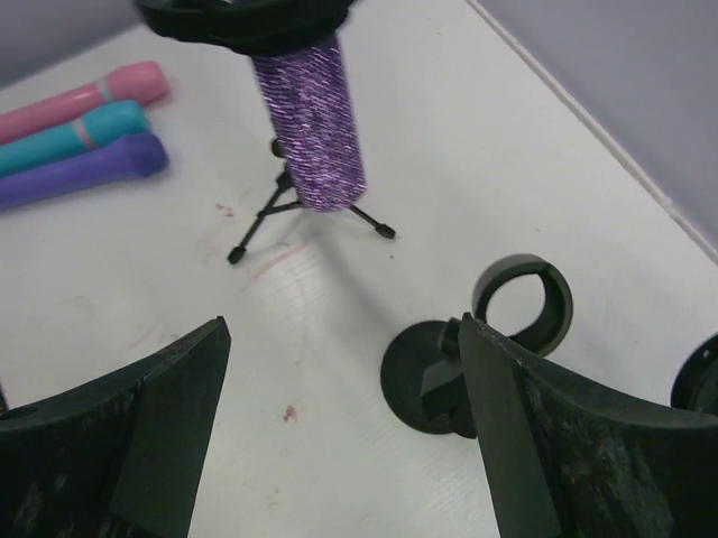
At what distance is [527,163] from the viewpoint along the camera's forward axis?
20.42 inches

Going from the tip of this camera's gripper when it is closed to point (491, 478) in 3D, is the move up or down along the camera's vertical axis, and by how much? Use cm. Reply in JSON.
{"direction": "down", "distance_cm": 3.5}

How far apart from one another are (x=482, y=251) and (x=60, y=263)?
465 millimetres

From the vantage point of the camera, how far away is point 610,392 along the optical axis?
0.085 meters

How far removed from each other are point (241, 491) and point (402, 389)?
0.178 meters

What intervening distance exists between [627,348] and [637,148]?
0.238 m

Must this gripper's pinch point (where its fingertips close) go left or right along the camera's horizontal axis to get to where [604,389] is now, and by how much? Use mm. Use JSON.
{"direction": "right", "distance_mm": 54}

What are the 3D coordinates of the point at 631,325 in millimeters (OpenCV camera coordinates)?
(282, 57, 458)

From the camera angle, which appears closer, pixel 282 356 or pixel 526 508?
pixel 526 508

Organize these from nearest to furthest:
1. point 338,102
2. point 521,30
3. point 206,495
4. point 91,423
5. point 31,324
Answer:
point 91,423
point 338,102
point 206,495
point 31,324
point 521,30

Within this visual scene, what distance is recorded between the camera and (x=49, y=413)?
0.075 m

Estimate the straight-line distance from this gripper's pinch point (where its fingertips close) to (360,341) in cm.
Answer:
30.8

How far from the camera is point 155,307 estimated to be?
0.464 meters

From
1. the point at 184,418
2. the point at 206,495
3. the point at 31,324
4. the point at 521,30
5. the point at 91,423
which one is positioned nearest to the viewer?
the point at 91,423

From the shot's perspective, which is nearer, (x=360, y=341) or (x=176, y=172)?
(x=360, y=341)

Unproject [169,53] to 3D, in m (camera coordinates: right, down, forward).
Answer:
(-0.252, -0.286, 0.571)

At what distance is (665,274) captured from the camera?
475 mm

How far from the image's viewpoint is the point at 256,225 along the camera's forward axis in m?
0.454

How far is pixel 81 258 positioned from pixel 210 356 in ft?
1.452

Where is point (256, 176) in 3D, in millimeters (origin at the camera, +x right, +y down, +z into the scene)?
(-123, -111, 513)

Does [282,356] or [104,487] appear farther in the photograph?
[282,356]

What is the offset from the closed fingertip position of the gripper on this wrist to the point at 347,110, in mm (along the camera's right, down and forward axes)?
(-1, -92, 50)

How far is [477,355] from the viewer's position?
0.128 metres

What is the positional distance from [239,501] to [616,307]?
0.426 m

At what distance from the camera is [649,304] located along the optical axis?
465 mm

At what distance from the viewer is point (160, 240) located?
1.600 feet

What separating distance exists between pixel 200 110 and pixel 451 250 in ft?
1.154
